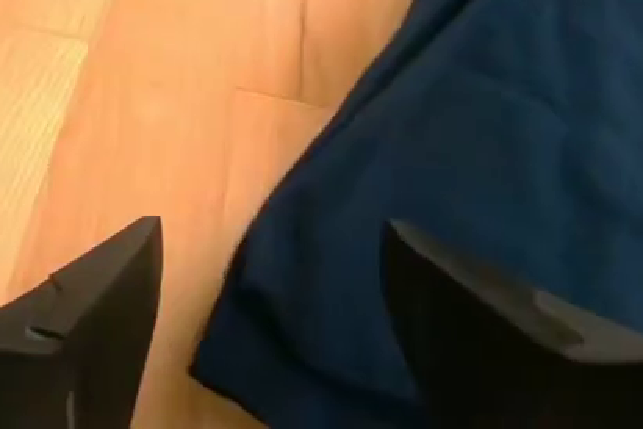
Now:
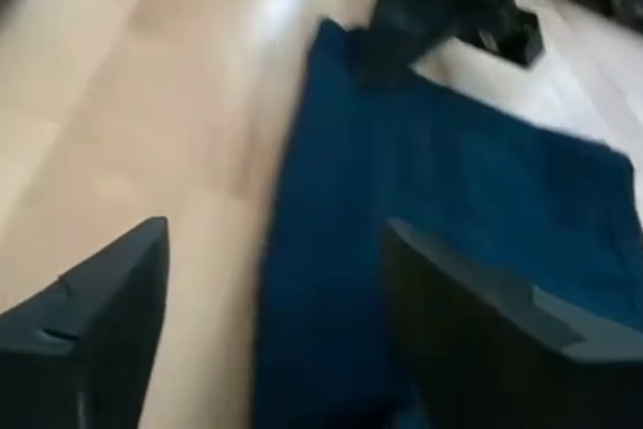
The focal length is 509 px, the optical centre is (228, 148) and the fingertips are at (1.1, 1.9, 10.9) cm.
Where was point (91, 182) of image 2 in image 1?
[131, 108]
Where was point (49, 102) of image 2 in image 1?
[69, 18]
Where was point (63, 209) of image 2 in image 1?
[105, 143]
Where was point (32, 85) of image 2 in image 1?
[45, 1]
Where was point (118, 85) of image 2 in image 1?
out of view
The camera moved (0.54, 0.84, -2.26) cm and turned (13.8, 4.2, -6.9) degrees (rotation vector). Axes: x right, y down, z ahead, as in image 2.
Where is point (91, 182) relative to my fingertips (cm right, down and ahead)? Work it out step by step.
Match in image 1: (131, 108)
Lens distortion: small
Corrected for the turn = (131, 108) rotated by (-13.8, -4.2, 6.9) degrees = (89, 217)
Shift in y = 217 - 182 = 35 px
Pixels from centre = 217 - 148 = 69 px
Depth = (focal length * move down - pixels from centre * move ahead) / shift = (509 * 0.84 - 69 * (-2.26)) / 35 = (427.56 - (-155.94)) / 35 = 583.5 / 35 = 16.7 cm
Right of the camera = (x - centre x) * depth / focal length = (91 - 228) * 16.7 / 509 = -4.5 cm
Down from the camera = (y - centre y) * depth / focal length = (182 - 148) * 16.7 / 509 = 1.1 cm
From the fingertips = (right, down, depth) - fingertips = (-4.5, 1.1, 16.7) - (1.1, 1.9, 10.9) = (-5.6, -0.8, 5.8) cm
Would the fingertips close on that exact spot? no
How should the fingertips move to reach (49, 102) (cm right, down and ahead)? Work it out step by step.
Match in image 1: (69, 18)
Lens distortion: small
Corrected for the turn = (69, 18) rotated by (-13.8, -4.2, 6.9) degrees = (43, 121)
Shift in y = 121 - 102 = 19 px
Pixels from centre = 121 - 148 = -27 px
Depth = (focal length * move down - pixels from centre * move ahead) / shift = (509 * 0.84 - (-27) * (-2.26)) / 19 = (427.56 - 61.02) / 19 = 366.54 / 19 = 19.3 cm
Right of the camera = (x - centre x) * depth / focal length = (49 - 228) * 19.3 / 509 = -6.8 cm
Down from the camera = (y - centre y) * depth / focal length = (102 - 148) * 19.3 / 509 = -1.7 cm
From the fingertips = (right, down, depth) - fingertips = (-6.8, -1.7, 19.3) - (1.1, 1.9, 10.9) = (-7.9, -3.6, 8.4) cm
Would the fingertips close on that exact spot? no
